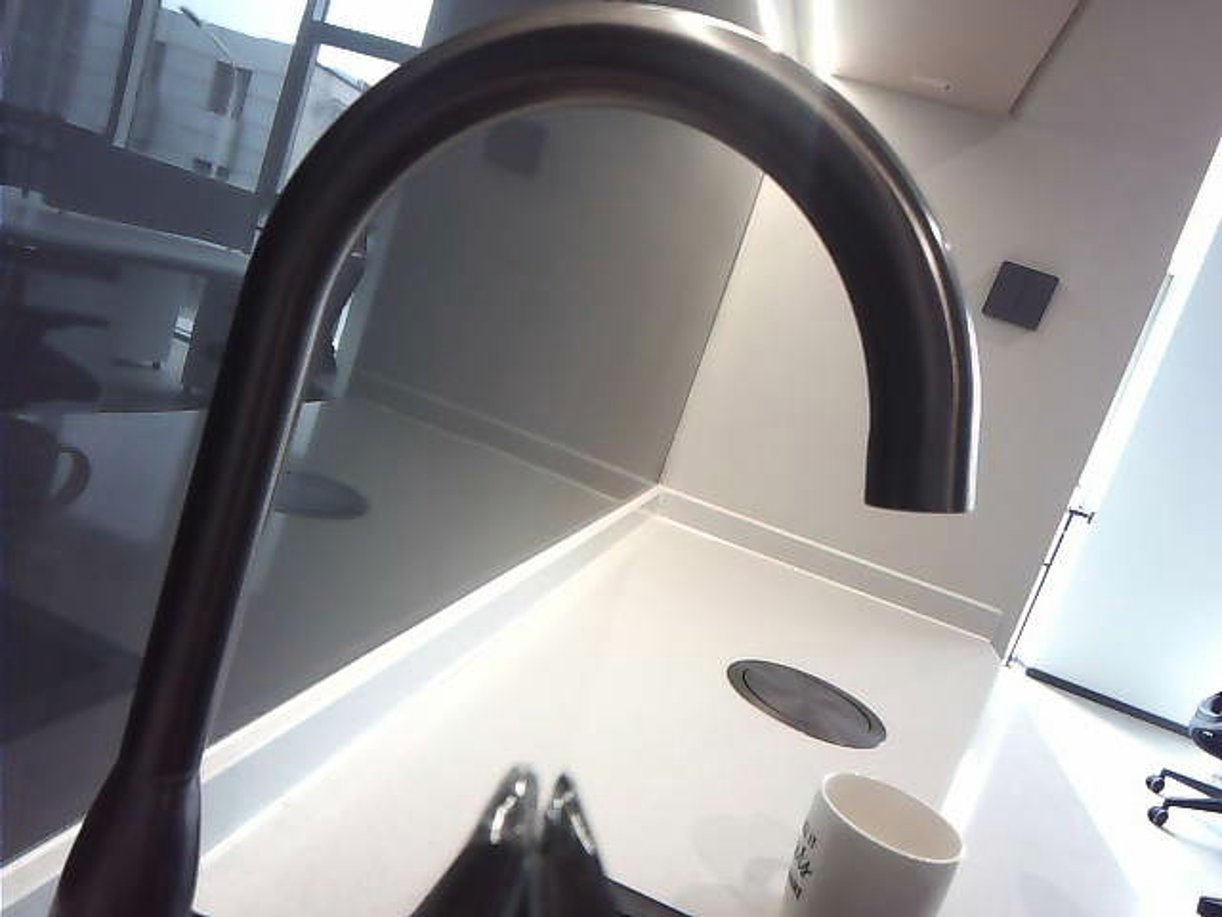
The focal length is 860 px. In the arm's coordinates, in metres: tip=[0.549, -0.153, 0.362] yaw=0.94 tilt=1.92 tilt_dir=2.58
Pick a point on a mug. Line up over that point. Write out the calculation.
Mug: pixel (869, 851)
Spot straight below the gripper: below the picture
Error right in the picture ≈ 0.190 m
Error up in the picture ≈ 0.353 m
Picture right, in the arm's axes = (cos(yaw), sin(yaw)) = (cos(0.94), sin(0.94)) = (0.590, 0.808)
Picture up, in the arm's axes = (-sin(yaw), cos(yaw)) = (-0.808, 0.590)
Move = error right × picture right + error up × picture up = 0.190 × (0.590, 0.808) + 0.353 × (-0.808, 0.590) = (-0.173, 0.362) m
Goal = tip + move = (0.549, -0.153) + (-0.173, 0.362) = (0.376, 0.209) m
Length of the move = √((-0.173)² + 0.362²) = 0.401 m
Already lined up (within 0.02 m)? 0.401 ≥ 0.02, so no
